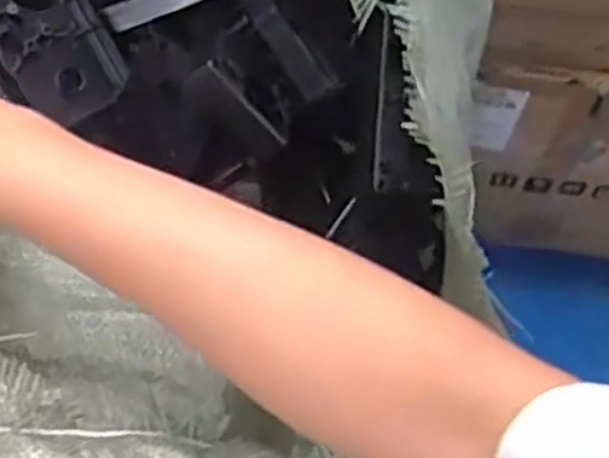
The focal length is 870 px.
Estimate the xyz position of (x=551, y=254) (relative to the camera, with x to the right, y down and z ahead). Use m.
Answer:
(0.340, 0.035, 1.212)

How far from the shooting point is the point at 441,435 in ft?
1.110

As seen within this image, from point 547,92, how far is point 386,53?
50.3 centimetres

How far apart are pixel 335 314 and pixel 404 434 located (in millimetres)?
54

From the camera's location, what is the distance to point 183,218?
0.357 m

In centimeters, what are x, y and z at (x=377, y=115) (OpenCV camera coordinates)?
(3.9, -6.1, 46.9)

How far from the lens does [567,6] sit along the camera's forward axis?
0.780m

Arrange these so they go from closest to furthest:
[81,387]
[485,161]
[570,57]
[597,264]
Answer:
[81,387] < [570,57] < [485,161] < [597,264]

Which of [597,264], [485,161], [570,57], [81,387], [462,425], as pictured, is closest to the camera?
[462,425]

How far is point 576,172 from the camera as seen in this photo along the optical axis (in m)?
1.029

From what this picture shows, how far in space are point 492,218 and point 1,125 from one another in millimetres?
806

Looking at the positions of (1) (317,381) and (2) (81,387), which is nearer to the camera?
(1) (317,381)

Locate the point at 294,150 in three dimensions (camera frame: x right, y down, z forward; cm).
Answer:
(-0.6, -4.6, 50.4)

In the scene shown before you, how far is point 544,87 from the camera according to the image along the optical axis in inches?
35.88

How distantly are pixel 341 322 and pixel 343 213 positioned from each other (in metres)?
0.154

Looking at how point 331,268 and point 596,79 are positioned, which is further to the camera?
point 596,79

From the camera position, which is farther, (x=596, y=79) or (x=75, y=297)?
(x=596, y=79)

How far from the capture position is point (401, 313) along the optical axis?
1.163 ft

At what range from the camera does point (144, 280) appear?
0.357 meters

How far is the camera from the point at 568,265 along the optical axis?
48.69 inches

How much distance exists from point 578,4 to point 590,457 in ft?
1.871

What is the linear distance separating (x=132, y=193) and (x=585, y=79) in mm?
651

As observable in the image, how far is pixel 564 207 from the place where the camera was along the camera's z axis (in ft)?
3.661
